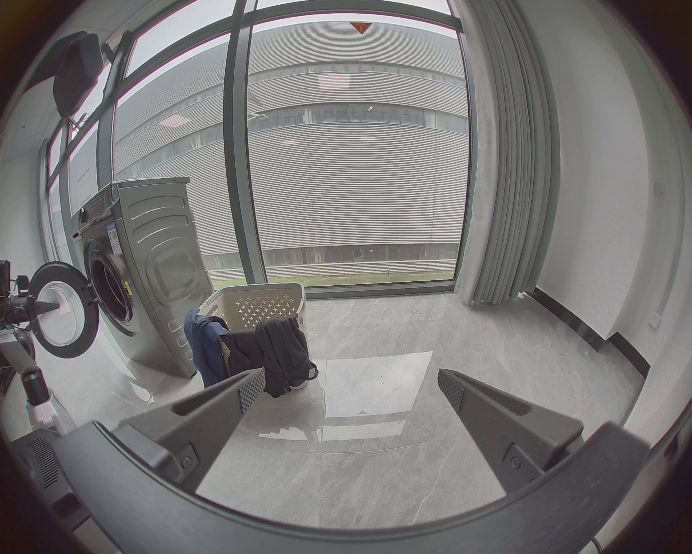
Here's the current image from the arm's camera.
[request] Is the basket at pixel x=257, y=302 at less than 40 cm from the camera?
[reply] no
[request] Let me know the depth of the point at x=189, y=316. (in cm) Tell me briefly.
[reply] The point at x=189, y=316 sits about 47.5 cm away.
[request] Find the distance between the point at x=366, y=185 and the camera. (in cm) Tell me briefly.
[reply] Around 106.4 cm.
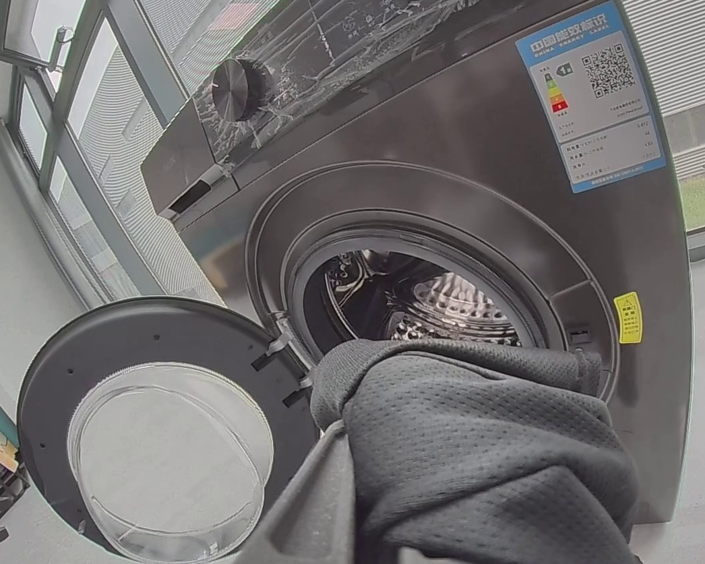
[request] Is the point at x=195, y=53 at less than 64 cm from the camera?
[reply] no
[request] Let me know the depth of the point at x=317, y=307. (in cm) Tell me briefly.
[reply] The point at x=317, y=307 sits about 49.6 cm away.
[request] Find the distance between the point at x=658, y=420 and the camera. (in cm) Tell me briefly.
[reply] Around 28.0 cm.
